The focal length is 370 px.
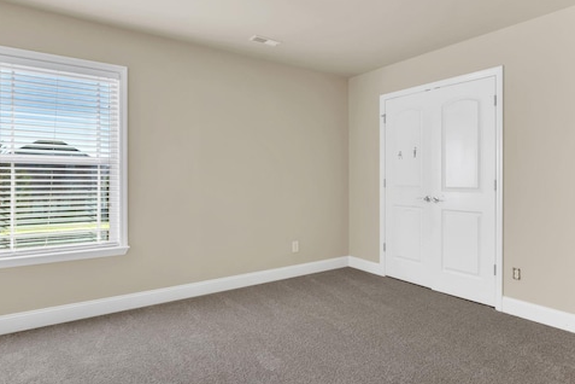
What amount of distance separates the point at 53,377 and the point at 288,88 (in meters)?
3.47

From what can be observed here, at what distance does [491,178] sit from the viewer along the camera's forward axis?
3.45 meters

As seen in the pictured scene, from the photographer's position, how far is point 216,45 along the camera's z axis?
145 inches

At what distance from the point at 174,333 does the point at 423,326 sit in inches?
77.6

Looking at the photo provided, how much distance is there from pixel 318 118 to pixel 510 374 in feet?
10.7

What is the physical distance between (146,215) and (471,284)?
3.16 m

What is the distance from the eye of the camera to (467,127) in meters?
3.62

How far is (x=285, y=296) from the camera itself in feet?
12.5

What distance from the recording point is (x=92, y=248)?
3.22 metres

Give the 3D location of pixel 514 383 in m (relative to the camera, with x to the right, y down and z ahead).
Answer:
(1.32, 1.11, 2.23)

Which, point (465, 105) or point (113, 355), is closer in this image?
point (113, 355)

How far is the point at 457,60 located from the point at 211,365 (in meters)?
3.48

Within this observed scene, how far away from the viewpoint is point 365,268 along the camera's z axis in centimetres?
478

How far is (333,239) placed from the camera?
4.90 metres

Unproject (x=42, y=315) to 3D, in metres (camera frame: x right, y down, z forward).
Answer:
(-1.96, 0.98, 3.02)

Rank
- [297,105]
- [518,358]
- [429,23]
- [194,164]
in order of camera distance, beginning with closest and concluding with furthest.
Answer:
[518,358]
[429,23]
[194,164]
[297,105]

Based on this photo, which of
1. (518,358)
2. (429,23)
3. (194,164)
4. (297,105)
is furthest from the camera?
(297,105)

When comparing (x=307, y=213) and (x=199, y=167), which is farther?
(x=307, y=213)

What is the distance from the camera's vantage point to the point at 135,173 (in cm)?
340

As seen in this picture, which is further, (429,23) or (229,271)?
(229,271)

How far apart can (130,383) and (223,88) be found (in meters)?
2.78

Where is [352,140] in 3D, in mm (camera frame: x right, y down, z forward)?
(867, -688, 4939)

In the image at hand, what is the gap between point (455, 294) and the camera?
3.78m
